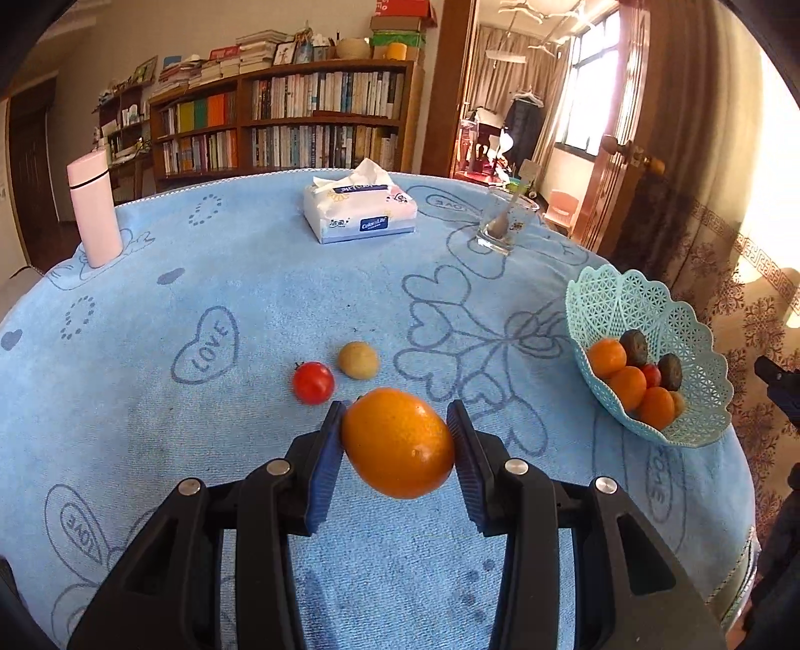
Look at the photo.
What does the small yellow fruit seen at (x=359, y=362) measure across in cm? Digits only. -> 2.8
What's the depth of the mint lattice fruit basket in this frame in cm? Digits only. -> 27.7
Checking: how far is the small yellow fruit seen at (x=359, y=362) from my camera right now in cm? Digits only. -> 20.3
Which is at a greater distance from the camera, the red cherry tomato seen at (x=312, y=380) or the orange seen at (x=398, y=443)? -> red cherry tomato
